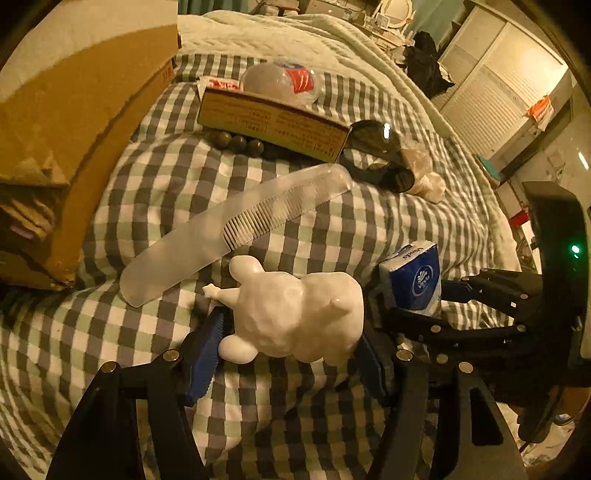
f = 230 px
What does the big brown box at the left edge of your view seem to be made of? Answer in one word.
Cardboard
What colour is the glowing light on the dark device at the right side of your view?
The glowing light is green.
Find out if the small brown carton at pixel (273, 126) is farther than 60mm from the camera
yep
What's nearer the camera in this picture, the plastic bottle at pixel (284, 79) or the spot at pixel (296, 314)?
spot at pixel (296, 314)
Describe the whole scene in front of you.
My black gripper jaws are around a rounded white figurine on a black-and-white checked cloth that looks like bedding. Nearby are a translucent comb-like item, a narrow box, a clear bottle, a dark strap-like object, a crumpled pale wad and a small blue-and-white packet, with a large brown box on the left. A cluttered room with a louvered white door is visible in the background.
